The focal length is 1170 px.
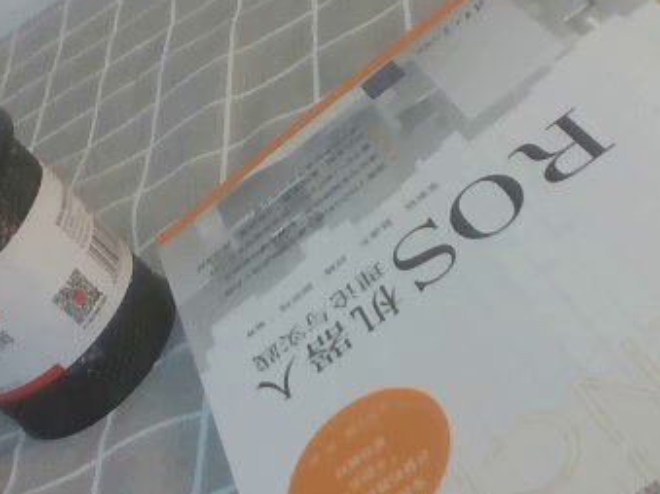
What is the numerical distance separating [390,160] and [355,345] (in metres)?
0.080

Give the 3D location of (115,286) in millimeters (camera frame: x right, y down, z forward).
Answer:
(-80, 15, 437)

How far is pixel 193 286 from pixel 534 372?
164mm

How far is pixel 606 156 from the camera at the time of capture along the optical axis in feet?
1.060

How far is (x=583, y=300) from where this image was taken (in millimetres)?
294

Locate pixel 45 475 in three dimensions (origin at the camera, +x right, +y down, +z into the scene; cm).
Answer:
(-10.9, 8.8, 44.8)

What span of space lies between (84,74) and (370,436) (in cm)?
44.3

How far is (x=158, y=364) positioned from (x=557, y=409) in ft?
0.707

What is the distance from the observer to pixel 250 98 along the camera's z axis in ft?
1.847

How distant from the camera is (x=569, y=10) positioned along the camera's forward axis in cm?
38.4

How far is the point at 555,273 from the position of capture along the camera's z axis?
306mm

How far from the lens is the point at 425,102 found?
1.314 feet

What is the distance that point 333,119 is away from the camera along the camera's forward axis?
0.432 metres

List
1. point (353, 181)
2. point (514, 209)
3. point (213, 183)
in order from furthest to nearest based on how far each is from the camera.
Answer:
point (213, 183)
point (353, 181)
point (514, 209)

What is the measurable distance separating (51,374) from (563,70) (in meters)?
0.211

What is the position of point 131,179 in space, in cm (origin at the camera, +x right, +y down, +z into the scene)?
(-9.7, -3.3, 57.5)

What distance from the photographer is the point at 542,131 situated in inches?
13.73

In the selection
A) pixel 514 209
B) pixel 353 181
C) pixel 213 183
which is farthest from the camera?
pixel 213 183

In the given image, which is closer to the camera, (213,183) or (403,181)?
(403,181)

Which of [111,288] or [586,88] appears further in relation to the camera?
[111,288]

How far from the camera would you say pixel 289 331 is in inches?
14.27

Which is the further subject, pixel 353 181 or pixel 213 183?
pixel 213 183

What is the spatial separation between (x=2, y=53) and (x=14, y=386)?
412 mm
